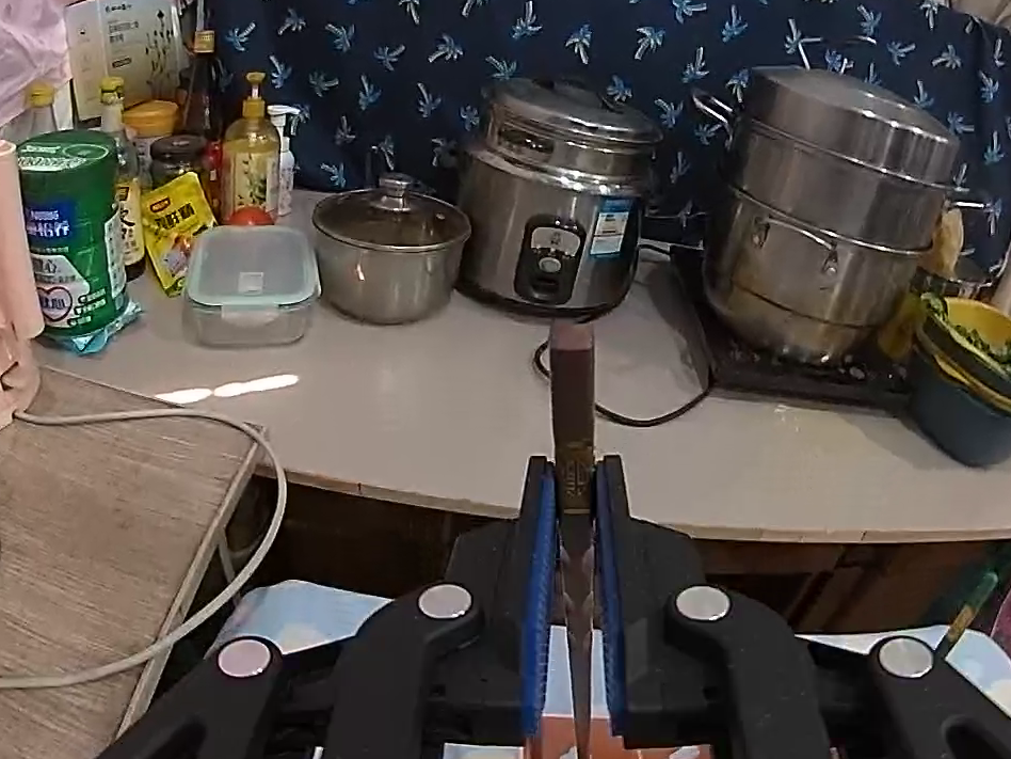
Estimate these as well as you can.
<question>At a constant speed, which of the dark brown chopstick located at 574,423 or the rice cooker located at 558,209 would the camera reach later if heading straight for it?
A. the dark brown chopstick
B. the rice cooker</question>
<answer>B.</answer>
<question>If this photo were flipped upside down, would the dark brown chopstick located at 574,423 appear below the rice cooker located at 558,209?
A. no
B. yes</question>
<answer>A.</answer>
